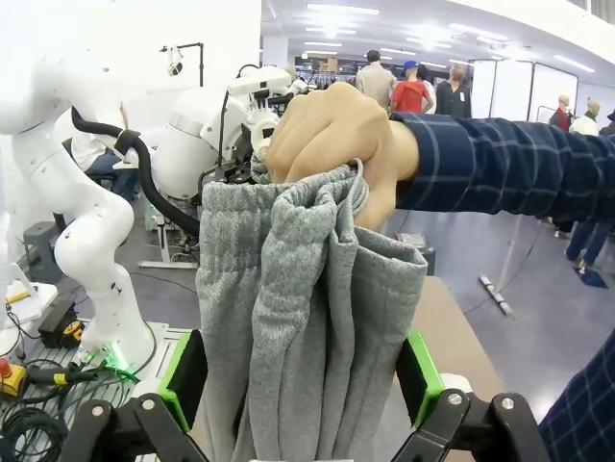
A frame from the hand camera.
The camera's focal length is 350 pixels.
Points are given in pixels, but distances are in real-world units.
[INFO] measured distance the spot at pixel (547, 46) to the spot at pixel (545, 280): 4.08 meters
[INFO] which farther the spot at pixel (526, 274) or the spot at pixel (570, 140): The spot at pixel (526, 274)
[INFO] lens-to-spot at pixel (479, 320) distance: 2.06 meters
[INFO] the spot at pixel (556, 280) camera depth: 2.45 meters
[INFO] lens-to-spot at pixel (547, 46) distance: 3.91 meters
